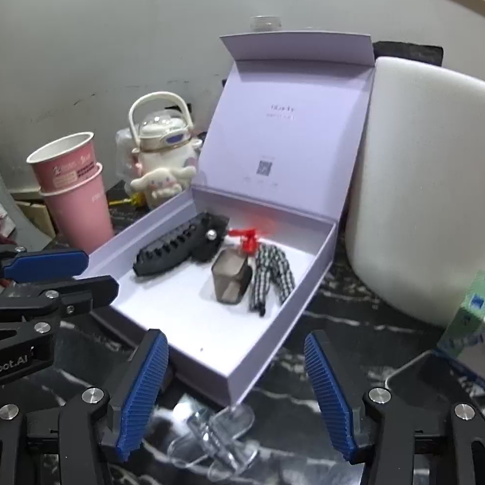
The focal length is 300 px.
The plush charm located at 158,184 has a width of 4.6 centimetres.
The camera depth at the lilac gift box is 37.2 centimetres.
As the crow flies, the plush charm located at 158,184 to the lilac gift box located at 279,153 is 17.4 centimetres.
